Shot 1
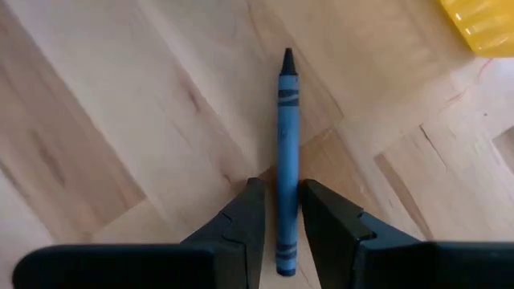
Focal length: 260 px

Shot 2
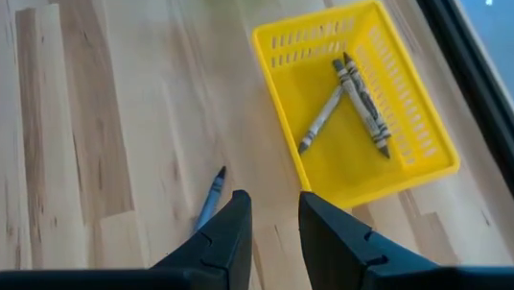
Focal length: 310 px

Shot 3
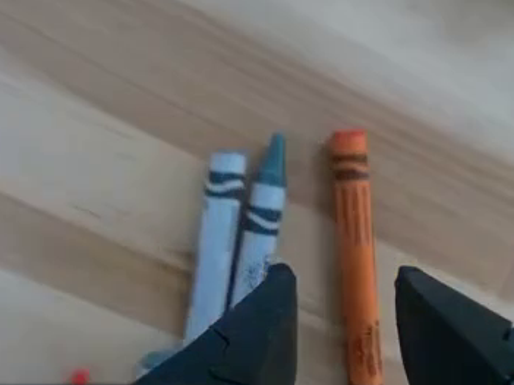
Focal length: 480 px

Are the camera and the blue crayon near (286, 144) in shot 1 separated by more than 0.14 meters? No
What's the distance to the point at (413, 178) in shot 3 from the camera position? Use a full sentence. Judging by eye, the point at (413, 178) in shot 3 is 0.12 meters from the camera.
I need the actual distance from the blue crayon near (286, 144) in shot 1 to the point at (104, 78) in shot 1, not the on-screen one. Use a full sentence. The actual distance between the blue crayon near (286, 144) in shot 1 and the point at (104, 78) in shot 1 is close to 0.08 meters.
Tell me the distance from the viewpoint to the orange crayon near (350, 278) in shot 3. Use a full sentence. The camera sees the orange crayon near (350, 278) in shot 3 at a depth of 0.12 meters.
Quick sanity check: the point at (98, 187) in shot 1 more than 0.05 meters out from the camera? Yes
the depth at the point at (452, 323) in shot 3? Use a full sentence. Measured from the camera, the point at (452, 323) in shot 3 is 0.07 meters away.
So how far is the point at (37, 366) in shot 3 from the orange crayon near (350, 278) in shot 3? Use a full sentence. A string stretched from the point at (37, 366) in shot 3 to the orange crayon near (350, 278) in shot 3 would measure 0.08 meters.
